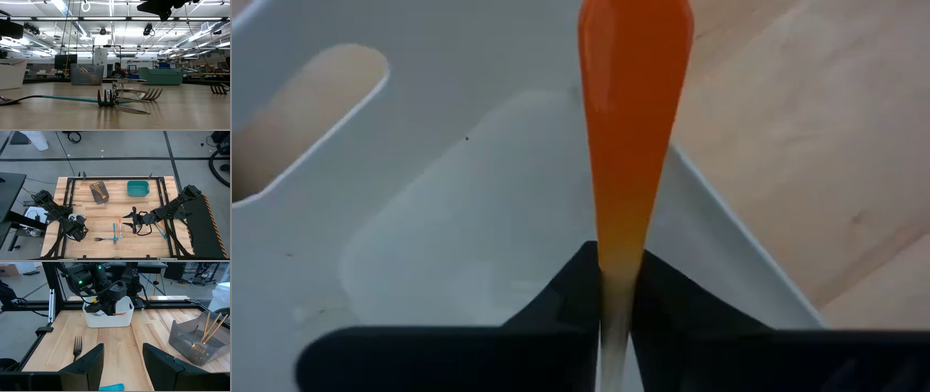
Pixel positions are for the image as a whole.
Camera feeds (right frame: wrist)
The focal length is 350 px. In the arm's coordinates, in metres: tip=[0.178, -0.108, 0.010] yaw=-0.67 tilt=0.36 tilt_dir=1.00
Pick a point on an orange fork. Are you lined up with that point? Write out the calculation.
Orange fork: at (632, 98)
Going straight down, the gripper lands at: (612, 251)
Offset right in the picture ≈ 0.001 m
Offset up in the picture ≈ 0.039 m
Picture right, in the arm's axes = (cos(yaw), sin(yaw)) = (cos(-0.67), sin(-0.67)) = (0.784, -0.621)
Picture up, in the arm's axes = (-sin(yaw), cos(yaw)) = (0.621, 0.784)
Move = offset right × picture right + offset up × picture up = 0.001 × (0.784, -0.621) + 0.039 × (0.621, 0.784) = (0.025, 0.030) m
Target = tip + move = (0.178, -0.108) + (0.025, 0.030) = (0.203, -0.078) m
Length of the move = √(0.025² + 0.030²) = 0.039 m
Lined up (within 0.02 m)? 0.039 ≥ 0.02, so no
